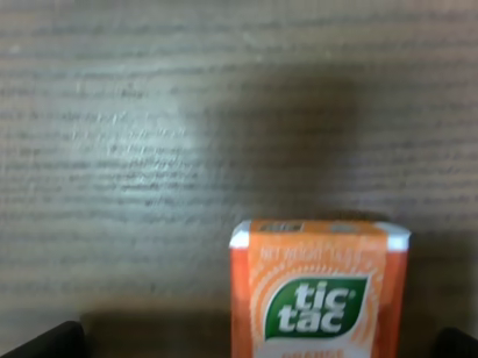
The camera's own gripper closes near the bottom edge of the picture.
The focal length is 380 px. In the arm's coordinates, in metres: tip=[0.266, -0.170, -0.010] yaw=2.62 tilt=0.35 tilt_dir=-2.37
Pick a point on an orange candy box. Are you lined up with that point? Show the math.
Orange candy box: pixel (318, 320)
Going straight down, the gripper lands at: (253, 349)
Gap right in the image ≈ 0.012 m
Gap up in the image ≈ 0.017 m
Image right, in the arm's axes = (cos(yaw), sin(yaw)) = (cos(2.62), sin(2.62)) = (-0.867, 0.498)
Image up, in the arm's axes = (-sin(yaw), cos(yaw)) = (-0.498, -0.867)
Move = gap right × image right + gap up × image up = 0.012 × (-0.867, 0.498) + 0.017 × (-0.498, -0.867) = (-0.019, -0.009) m
New position = tip + move = (0.266, -0.170) + (-0.019, -0.009) = (0.247, -0.179) m
Distance to move = √((-0.019)² + (-0.009)²) = 0.021 m
Lined up (within 0.02 m)? 0.021 ≥ 0.02, so no
